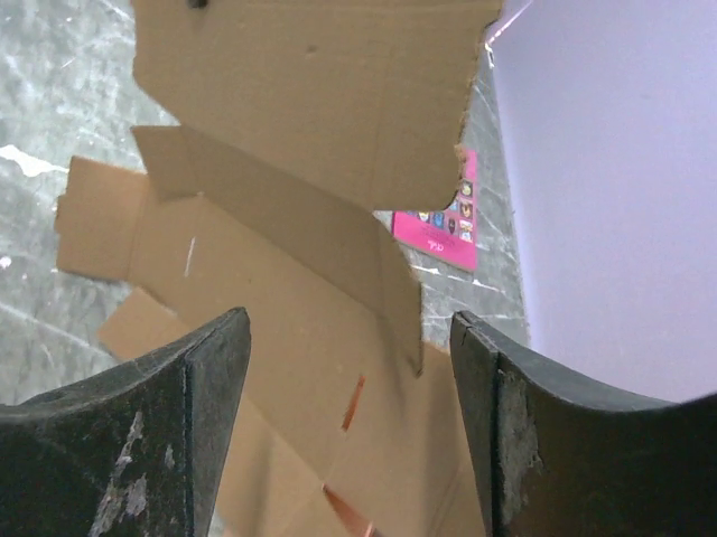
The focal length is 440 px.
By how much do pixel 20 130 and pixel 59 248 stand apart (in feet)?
0.352

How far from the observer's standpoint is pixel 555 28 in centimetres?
71.6

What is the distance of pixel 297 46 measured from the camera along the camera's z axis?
16.8cm

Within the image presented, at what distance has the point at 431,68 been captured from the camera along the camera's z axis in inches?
4.73

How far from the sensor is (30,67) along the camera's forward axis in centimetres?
35.8

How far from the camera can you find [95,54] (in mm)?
392

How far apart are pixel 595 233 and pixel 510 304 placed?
14.4cm

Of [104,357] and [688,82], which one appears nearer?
[104,357]

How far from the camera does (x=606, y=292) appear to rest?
1.781 feet

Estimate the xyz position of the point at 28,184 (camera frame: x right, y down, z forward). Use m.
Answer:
(-0.256, -0.062, 0.330)

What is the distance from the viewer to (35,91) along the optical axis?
0.354 meters

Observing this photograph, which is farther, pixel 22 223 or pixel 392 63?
pixel 22 223

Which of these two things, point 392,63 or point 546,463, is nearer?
point 546,463

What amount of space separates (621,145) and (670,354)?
0.892 feet

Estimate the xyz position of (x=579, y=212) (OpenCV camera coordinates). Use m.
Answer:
(0.292, -0.073, 0.601)

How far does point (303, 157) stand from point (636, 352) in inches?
19.04

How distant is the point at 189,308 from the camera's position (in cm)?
28.7

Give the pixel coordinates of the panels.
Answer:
(281,291)
